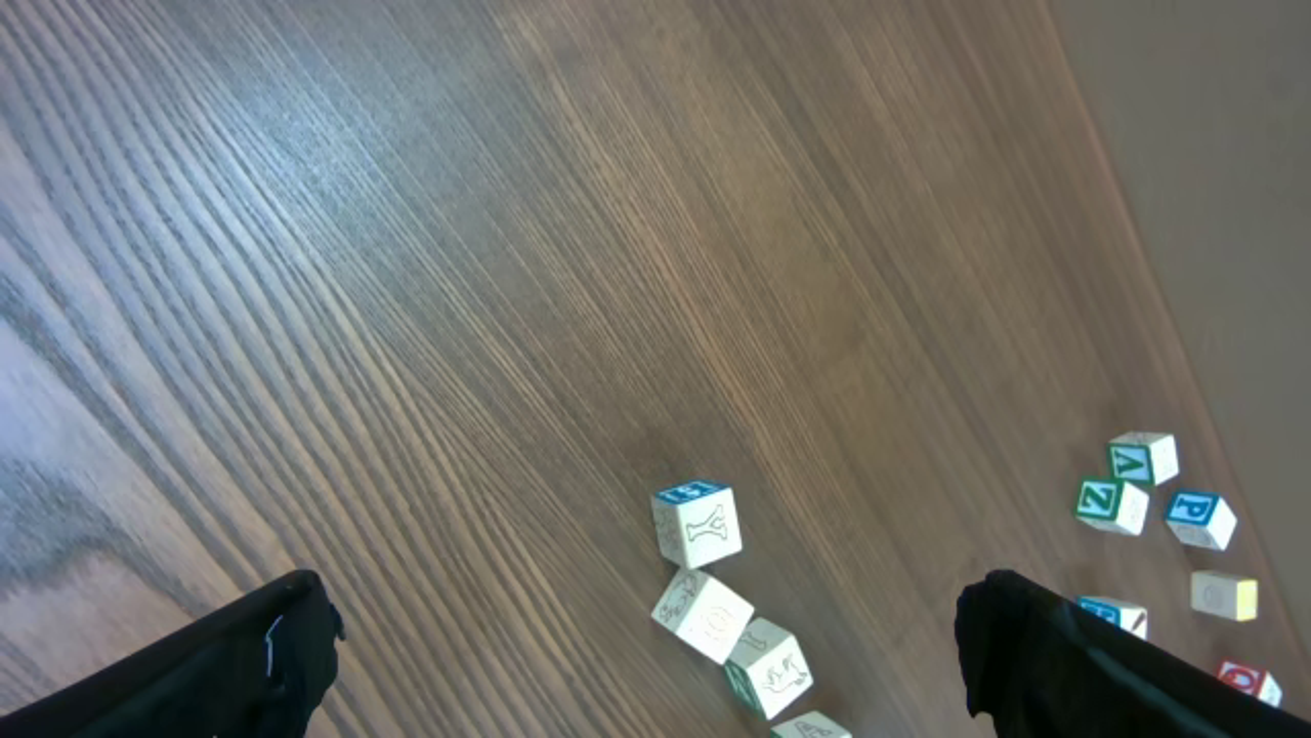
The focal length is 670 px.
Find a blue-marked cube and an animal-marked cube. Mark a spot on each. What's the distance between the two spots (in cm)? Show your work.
Blue-marked cube: pixel (1199, 515), depth ≈ 49.5 cm
Animal-marked cube: pixel (699, 534), depth ≈ 29.8 cm
Difference across the image ≈ 39.1 cm
Depth difference = 49.5 - 29.8 = 19.7 cm
Distance = √(difference across the image² + depth difference²) = √(39.1² + 19.7²) = 43.8 cm
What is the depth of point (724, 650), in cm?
30.1
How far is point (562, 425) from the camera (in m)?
0.303
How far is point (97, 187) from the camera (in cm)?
23.2
